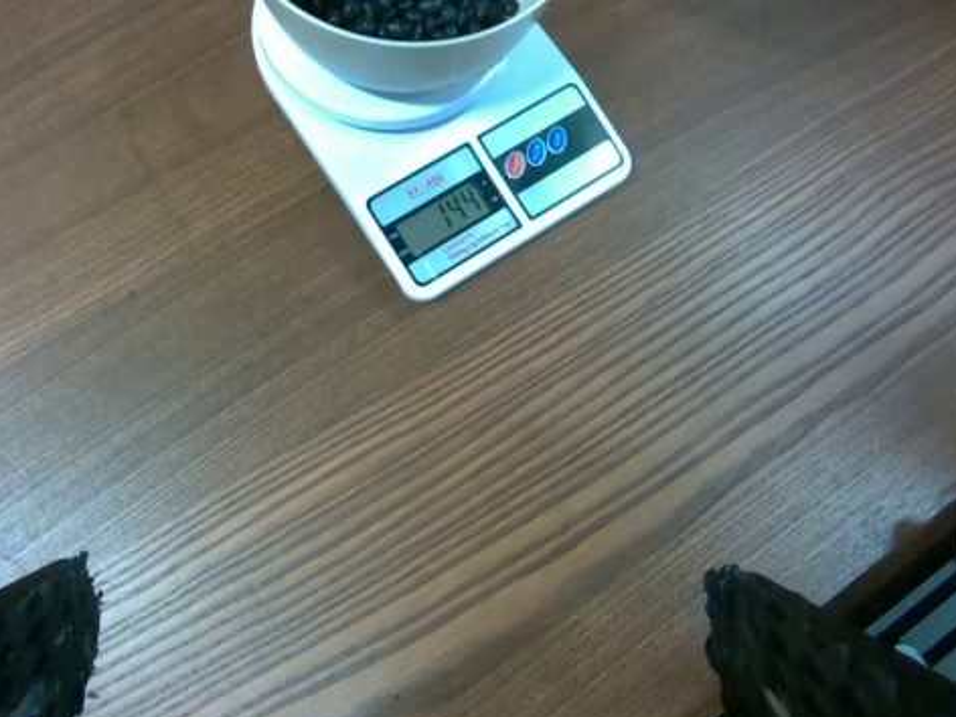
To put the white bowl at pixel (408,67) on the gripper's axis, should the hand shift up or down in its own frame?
In the gripper's frame, pointing straight at the white bowl at pixel (408,67) requires the gripper to move up.
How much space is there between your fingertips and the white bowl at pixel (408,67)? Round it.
The gap between the jaw tips and the white bowl at pixel (408,67) is about 26 cm.
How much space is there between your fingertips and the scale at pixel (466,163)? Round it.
The gap between the jaw tips and the scale at pixel (466,163) is about 30 cm.
